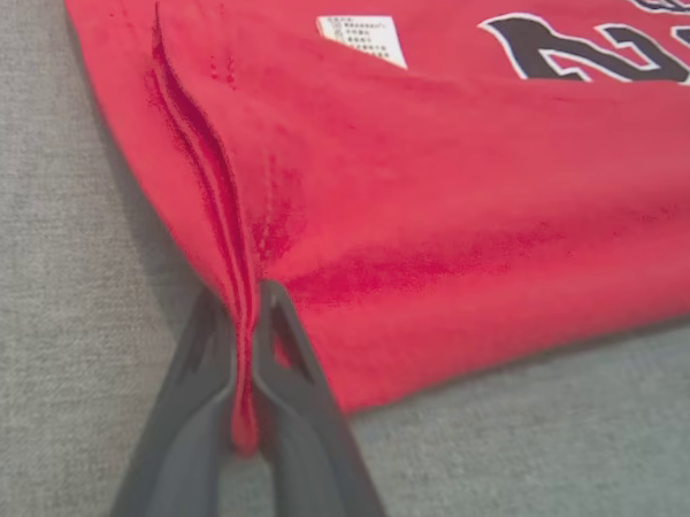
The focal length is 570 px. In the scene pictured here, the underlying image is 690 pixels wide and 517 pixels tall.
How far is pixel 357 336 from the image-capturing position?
0.120 metres

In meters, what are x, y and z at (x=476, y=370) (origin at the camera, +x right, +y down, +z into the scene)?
(0.028, 0.025, 0.134)

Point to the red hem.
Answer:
(244, 356)

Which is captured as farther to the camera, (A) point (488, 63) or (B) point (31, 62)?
(A) point (488, 63)

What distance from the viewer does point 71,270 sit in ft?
0.386

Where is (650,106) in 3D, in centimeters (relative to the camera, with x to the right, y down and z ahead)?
(9.6, -4.9, 19.3)

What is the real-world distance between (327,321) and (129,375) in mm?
42

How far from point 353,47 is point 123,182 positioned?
0.086 m

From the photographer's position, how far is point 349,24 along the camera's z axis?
0.184 m

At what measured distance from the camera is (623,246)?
0.514 feet

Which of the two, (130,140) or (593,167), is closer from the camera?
(130,140)

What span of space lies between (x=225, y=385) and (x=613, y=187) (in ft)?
0.401

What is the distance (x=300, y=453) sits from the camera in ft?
0.229

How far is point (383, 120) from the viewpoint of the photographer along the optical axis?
0.500 feet

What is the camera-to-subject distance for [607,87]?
7.65 inches

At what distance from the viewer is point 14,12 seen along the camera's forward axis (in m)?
0.156

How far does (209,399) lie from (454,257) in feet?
0.257

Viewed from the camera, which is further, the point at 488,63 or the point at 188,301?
the point at 488,63
